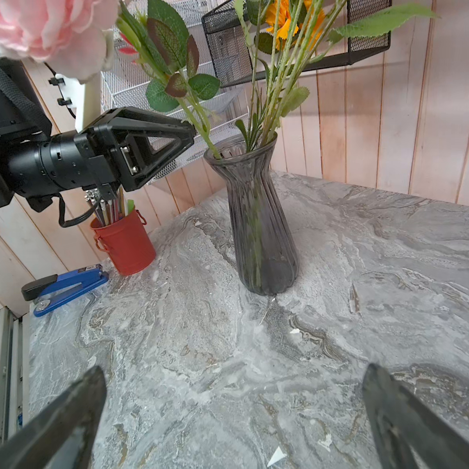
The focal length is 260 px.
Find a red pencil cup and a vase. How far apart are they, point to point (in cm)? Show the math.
Red pencil cup: at (122, 238), depth ~ 52.9 cm
Vase: at (263, 240), depth ~ 36.6 cm
Offset in the image plane ~ 26.7 cm
Depth offset = 52.9 - 36.6 = 16.3 cm
Straight-line distance = sqrt(offset in the image plane**2 + depth offset**2) = sqrt(26.7**2 + 16.3**2) = 31.3 cm
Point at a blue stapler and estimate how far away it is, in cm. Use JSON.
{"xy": [52, 290], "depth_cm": 52.8}
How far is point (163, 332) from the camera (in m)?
0.414
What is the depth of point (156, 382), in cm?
34.8
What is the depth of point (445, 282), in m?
0.350
